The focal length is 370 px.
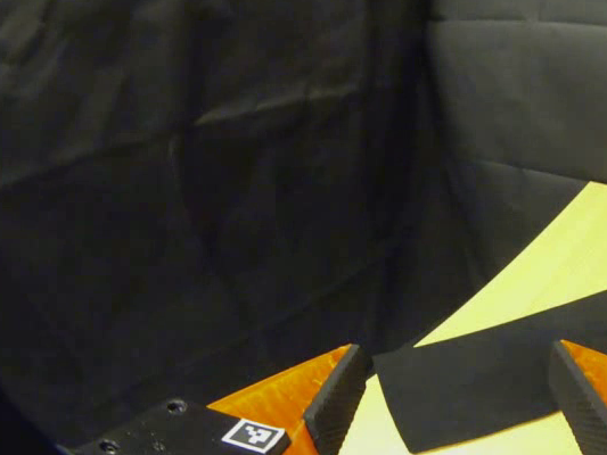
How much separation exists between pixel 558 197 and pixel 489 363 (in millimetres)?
540

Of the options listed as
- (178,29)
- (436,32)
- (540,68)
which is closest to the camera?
(178,29)

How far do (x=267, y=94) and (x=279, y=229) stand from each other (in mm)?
230

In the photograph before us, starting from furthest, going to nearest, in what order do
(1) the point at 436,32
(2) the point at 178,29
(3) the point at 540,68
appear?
(1) the point at 436,32, (3) the point at 540,68, (2) the point at 178,29

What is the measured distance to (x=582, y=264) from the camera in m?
0.31

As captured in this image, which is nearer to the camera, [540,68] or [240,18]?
[240,18]

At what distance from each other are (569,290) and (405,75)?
0.59m

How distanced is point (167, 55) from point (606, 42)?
2.323 feet

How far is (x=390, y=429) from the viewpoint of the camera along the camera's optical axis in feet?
0.76

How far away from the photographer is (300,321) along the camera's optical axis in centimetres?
64.4

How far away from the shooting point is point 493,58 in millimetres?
584

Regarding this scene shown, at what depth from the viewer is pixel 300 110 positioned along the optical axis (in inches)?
21.20

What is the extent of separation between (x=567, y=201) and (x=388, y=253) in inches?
15.79

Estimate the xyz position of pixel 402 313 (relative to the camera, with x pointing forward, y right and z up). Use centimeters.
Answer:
(83.7, 22.6, -24.1)

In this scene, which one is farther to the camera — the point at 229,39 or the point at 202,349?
the point at 202,349

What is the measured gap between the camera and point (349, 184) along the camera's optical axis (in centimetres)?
63.9

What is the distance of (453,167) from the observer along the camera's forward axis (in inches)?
31.23

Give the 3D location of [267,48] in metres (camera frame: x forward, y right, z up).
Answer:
(0.473, -0.076, 0.285)

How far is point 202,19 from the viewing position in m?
0.41

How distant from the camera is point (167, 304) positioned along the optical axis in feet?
1.64

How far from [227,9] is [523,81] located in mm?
571

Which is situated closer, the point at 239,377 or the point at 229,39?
the point at 229,39

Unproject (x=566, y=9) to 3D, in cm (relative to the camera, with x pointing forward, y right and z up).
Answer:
(41.0, 44.0, 46.2)
